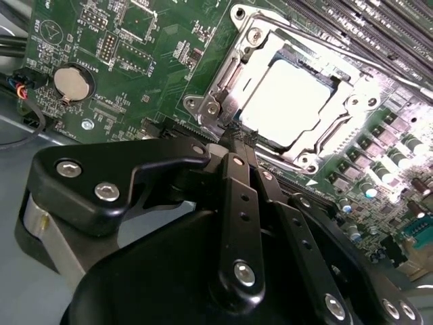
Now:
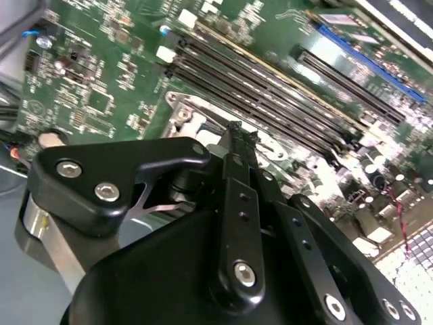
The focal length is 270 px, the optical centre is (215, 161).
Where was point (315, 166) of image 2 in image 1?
[413, 119]
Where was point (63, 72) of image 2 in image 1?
out of view
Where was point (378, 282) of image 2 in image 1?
on the gripper
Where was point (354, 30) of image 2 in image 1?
out of view
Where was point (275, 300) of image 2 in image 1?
on the gripper
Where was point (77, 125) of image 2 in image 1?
[105, 58]
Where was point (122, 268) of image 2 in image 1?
on the gripper
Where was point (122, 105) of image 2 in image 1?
[170, 26]
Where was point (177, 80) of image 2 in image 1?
out of view
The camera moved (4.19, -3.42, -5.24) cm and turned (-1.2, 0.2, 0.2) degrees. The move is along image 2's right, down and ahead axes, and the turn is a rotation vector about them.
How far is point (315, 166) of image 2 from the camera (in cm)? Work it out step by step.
In image 1: (413, 119)
Lens distortion: small
Corrected for the turn = (413, 119) rotated by (1.2, -0.2, -0.2) degrees = (412, 113)
Shift in x = 412 - 315 = 97 px
Pixels from centre = 412 - 215 = 197 px
Depth = (focal length * move right - pixels from centre * move ahead) / shift = (270 * 4.19 - 197 * (-5.24)) / 97 = (1131.3 - (-1032.28)) / 97 = 2163.58 / 97 = 22.3 cm
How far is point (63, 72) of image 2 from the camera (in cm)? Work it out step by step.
In image 1: out of view, so can't triangulate
Estimated depth ≈ 16.8 cm
